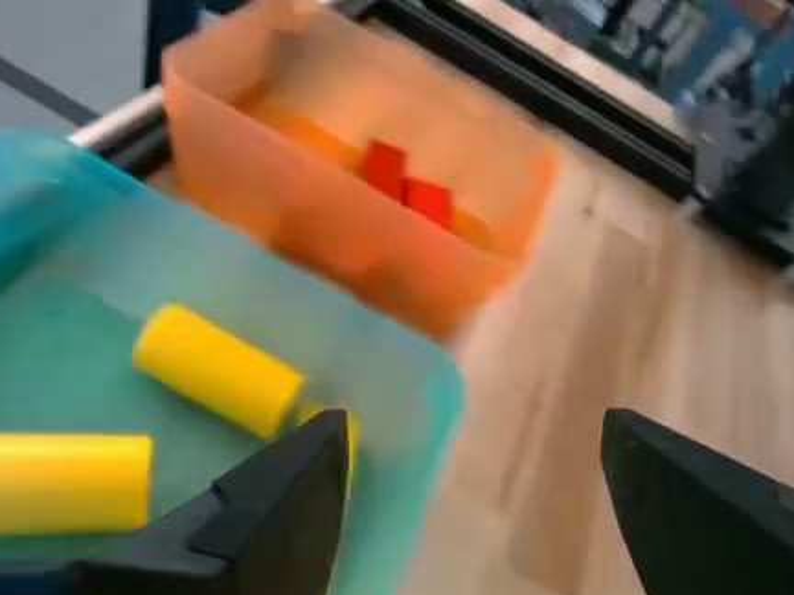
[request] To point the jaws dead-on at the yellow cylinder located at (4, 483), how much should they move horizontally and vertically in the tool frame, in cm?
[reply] Go 13.7 cm to the left and 4.5 cm down.
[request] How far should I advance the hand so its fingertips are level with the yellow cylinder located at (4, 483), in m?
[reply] 0.052 m along the approach axis.
